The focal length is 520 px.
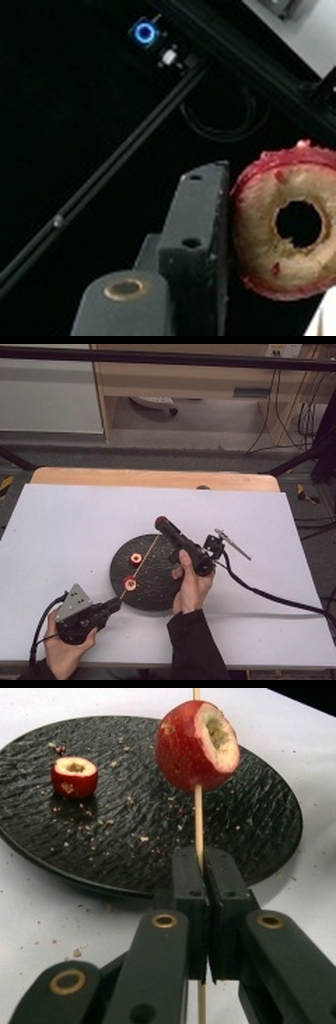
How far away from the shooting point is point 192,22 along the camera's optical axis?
1449 millimetres

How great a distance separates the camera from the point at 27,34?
1.446 meters

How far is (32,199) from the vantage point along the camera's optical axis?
1314 mm

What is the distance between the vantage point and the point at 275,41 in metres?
1.472

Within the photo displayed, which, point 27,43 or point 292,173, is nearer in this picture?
point 292,173

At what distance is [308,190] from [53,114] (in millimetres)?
1343

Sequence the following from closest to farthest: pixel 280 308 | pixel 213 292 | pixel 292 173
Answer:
pixel 213 292
pixel 292 173
pixel 280 308

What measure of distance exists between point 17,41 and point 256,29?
653mm

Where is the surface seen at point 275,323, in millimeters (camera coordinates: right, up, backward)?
(282, -405, -1306)

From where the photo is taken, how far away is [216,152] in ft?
4.836

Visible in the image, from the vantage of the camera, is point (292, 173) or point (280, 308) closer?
point (292, 173)

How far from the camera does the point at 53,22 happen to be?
4.848ft

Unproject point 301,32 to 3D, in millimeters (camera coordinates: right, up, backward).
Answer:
(437, 444, -1631)

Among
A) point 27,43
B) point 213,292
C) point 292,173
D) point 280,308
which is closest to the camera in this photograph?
point 213,292

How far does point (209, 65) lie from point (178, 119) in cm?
19.3

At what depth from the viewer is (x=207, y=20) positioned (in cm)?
145.3

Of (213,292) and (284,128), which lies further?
(284,128)

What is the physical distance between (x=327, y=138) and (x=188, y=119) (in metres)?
0.402

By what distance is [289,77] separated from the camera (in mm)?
1461

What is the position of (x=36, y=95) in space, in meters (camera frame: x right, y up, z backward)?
(-0.328, 0.185, -1.402)

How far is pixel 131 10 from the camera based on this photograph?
1.562 m

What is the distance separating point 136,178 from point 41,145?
0.247m

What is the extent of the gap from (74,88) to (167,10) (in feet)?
1.103
